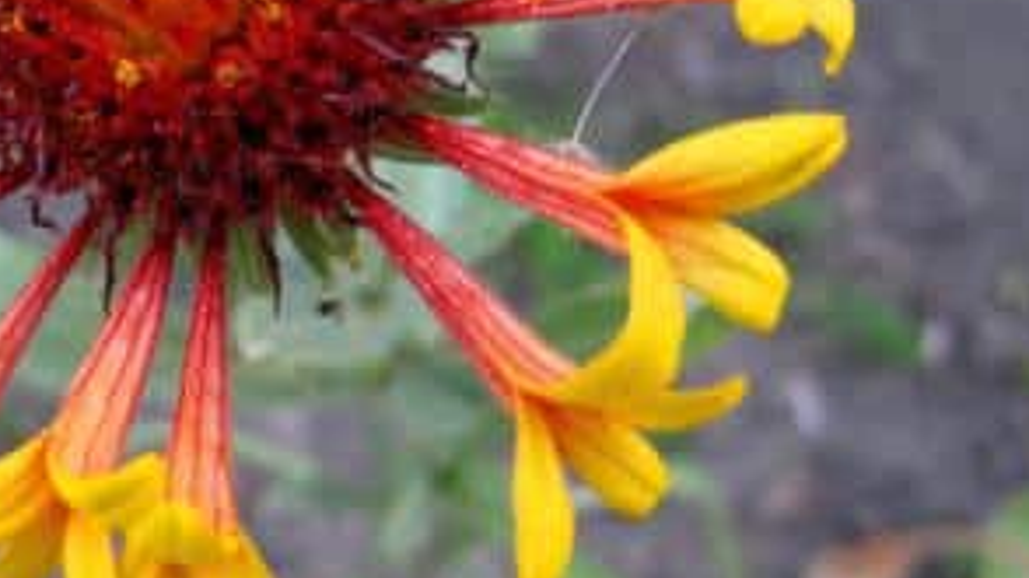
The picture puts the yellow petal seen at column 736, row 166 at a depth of 5.5 inches.
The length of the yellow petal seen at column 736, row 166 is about 0.4 inches.
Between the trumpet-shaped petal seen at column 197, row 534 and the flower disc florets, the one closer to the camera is the trumpet-shaped petal.
